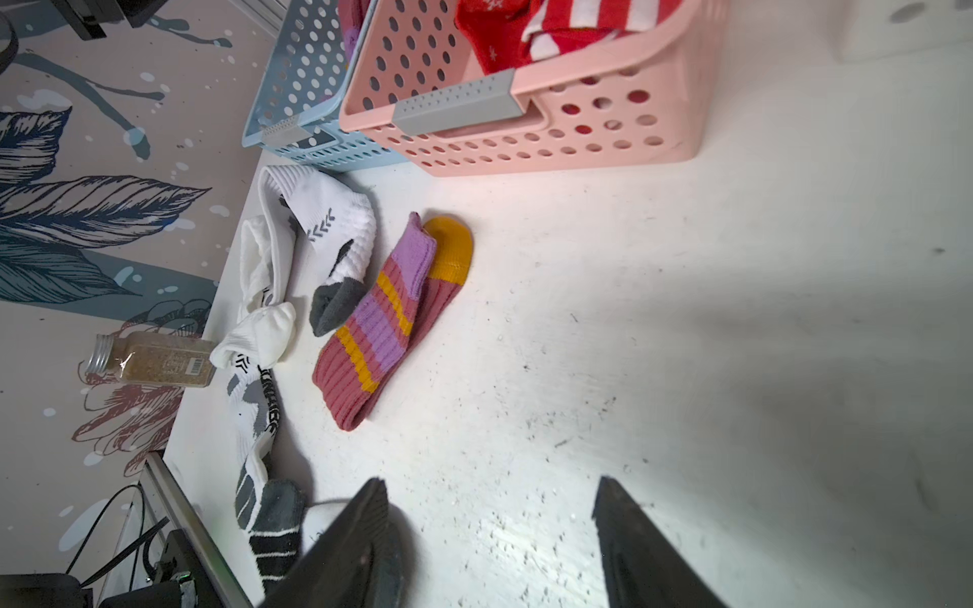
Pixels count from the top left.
the blue basket at <292, 125> left or right of hand: Left
fingertips to the blue basket at <292, 125> along approach axis: 23.7 cm
